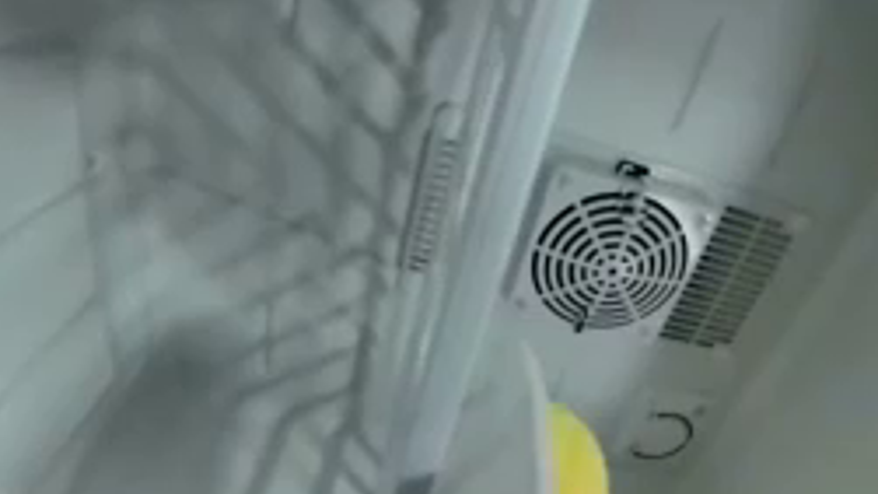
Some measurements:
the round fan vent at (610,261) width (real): 8.0cm
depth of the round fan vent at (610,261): 25.9cm
